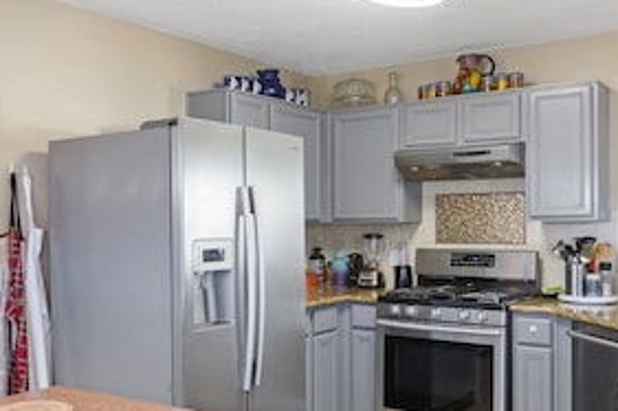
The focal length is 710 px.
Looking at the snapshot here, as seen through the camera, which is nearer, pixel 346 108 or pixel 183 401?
pixel 183 401

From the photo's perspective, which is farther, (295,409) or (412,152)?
(412,152)

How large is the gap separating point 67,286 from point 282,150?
1.23 meters

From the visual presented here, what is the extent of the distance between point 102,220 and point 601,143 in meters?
2.82

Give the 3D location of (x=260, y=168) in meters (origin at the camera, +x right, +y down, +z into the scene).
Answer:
(-0.24, -0.18, 3.40)

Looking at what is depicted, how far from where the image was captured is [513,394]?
3977mm

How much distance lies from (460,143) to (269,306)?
6.01 feet

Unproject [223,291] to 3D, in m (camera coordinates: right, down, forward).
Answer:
(-0.39, 0.39, 3.17)

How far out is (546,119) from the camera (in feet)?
14.0

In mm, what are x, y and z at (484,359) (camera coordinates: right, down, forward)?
(963, 855, 3979)

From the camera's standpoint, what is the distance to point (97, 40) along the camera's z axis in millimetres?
3748

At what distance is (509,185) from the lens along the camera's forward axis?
471 cm

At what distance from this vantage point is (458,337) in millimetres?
4048

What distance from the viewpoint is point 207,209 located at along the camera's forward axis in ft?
10.1

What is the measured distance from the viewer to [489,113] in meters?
4.45

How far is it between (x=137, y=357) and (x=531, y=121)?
267cm

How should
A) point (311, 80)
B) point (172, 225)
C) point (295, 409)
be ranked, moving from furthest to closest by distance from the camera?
1. point (311, 80)
2. point (295, 409)
3. point (172, 225)

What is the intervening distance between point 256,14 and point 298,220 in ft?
3.80

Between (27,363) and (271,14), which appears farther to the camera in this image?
(271,14)

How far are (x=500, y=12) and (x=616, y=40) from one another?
2.85 ft

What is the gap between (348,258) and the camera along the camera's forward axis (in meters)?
5.25

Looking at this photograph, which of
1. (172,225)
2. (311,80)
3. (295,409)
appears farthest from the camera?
(311,80)

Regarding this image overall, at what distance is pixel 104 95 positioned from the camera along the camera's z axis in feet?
12.4
